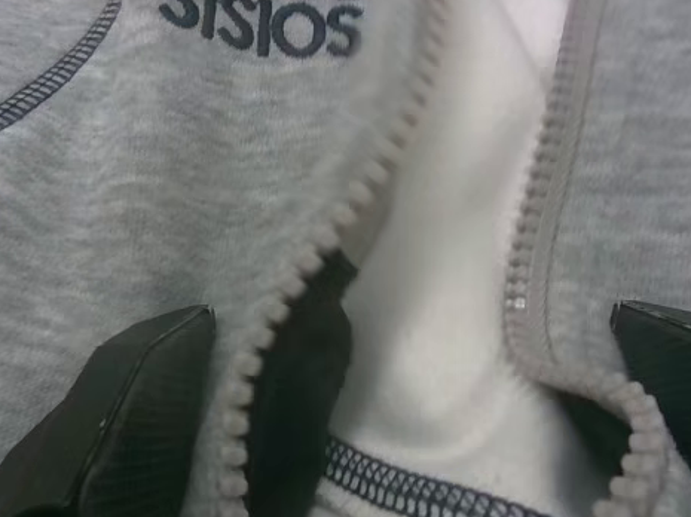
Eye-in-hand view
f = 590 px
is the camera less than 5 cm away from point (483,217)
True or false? False
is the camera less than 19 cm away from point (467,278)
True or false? True
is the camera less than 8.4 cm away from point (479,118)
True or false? False
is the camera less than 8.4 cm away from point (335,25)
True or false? False
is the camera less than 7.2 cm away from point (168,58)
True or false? False
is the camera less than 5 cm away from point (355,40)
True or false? False
